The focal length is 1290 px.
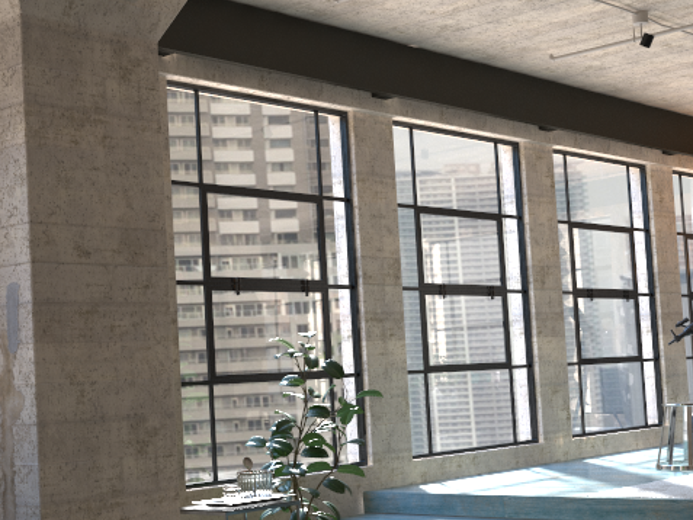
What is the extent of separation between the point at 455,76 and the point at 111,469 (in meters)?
4.67

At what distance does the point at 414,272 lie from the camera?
32.0ft

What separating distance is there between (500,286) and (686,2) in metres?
2.80

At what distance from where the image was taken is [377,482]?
9057 mm

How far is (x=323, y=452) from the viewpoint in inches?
302

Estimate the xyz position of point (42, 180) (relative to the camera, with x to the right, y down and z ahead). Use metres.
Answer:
(-1.53, -0.40, 6.41)

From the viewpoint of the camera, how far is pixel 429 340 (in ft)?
32.2

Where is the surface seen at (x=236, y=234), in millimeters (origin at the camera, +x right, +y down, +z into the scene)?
(-718, -165, 8343)

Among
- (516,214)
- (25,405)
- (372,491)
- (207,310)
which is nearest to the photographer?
(25,405)

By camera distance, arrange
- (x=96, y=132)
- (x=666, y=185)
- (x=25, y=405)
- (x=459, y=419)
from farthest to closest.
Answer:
1. (x=666, y=185)
2. (x=459, y=419)
3. (x=96, y=132)
4. (x=25, y=405)

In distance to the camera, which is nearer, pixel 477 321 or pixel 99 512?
pixel 99 512

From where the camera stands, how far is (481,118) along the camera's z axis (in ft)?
34.2

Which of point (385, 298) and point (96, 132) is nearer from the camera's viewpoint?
point (96, 132)

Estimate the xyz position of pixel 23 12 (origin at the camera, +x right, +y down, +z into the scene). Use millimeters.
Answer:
(-1620, -1244, 6421)

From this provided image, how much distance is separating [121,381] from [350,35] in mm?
3431

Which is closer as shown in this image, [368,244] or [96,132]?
[96,132]

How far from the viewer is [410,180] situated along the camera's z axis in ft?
32.3

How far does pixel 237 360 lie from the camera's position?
324 inches

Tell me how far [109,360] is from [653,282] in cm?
731

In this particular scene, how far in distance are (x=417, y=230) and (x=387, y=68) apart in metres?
1.29

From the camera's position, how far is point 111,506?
6520 millimetres

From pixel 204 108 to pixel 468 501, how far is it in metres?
3.06

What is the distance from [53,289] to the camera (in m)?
6.38
